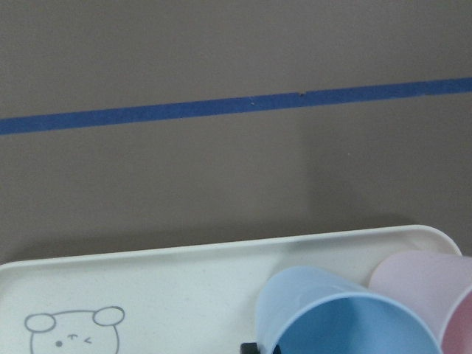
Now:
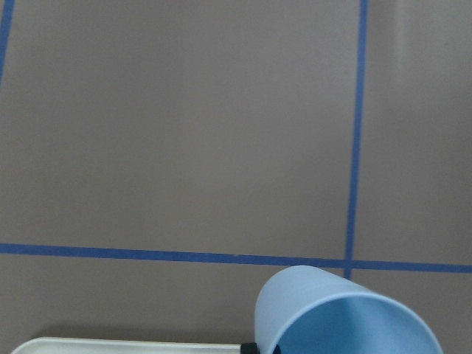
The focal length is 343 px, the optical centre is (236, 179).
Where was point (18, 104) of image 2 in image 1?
out of view
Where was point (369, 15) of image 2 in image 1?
out of view
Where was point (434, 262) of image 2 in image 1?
out of view
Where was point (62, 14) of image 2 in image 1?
out of view
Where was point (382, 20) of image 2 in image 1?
out of view
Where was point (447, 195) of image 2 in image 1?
out of view
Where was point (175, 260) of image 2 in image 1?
[167, 120]
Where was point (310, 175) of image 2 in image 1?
out of view
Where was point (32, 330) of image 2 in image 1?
out of view
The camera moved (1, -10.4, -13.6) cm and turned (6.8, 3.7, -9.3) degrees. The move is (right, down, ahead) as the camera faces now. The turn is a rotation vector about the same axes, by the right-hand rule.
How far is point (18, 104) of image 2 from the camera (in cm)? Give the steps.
Match in image 1: out of view, so can't triangulate
Estimated depth ≈ 34.4 cm
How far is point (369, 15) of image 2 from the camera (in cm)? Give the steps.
Match in image 1: out of view, so can't triangulate
Estimated depth ≈ 41.3 cm
